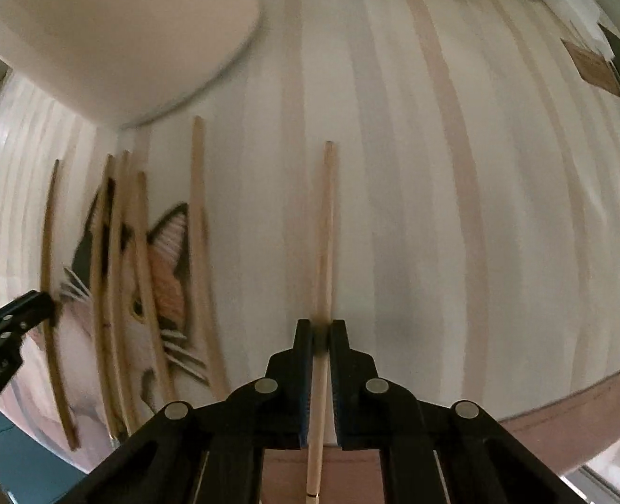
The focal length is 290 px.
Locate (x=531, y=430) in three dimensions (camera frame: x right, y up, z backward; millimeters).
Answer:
(132, -108, -110)

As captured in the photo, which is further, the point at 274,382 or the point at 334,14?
the point at 334,14

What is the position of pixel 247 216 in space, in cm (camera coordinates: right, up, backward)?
(-3.0, 1.7, -13.7)

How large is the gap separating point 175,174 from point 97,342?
0.113 m

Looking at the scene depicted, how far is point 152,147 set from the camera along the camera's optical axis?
14.7cm

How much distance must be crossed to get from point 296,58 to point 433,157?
9.8 cm

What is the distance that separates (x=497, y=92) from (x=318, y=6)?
0.431 ft

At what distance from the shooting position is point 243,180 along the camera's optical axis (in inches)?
5.46

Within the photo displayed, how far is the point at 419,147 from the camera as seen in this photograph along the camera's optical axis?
0.428 ft

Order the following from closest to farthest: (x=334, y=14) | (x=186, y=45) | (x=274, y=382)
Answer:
(x=274, y=382) < (x=186, y=45) < (x=334, y=14)

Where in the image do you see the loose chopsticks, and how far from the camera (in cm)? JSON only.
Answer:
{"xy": [114, 264], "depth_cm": 13.9}

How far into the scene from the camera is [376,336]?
0.413ft

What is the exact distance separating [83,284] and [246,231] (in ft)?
0.406

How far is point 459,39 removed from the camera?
13.3 cm

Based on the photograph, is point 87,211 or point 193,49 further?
point 87,211

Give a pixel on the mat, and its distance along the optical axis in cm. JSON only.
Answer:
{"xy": [464, 169], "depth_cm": 12.7}

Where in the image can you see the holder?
(110, 18)

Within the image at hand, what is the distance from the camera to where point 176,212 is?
0.463ft

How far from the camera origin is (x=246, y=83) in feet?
0.472

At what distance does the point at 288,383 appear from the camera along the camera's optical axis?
0.252ft

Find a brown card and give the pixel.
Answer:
(591,65)
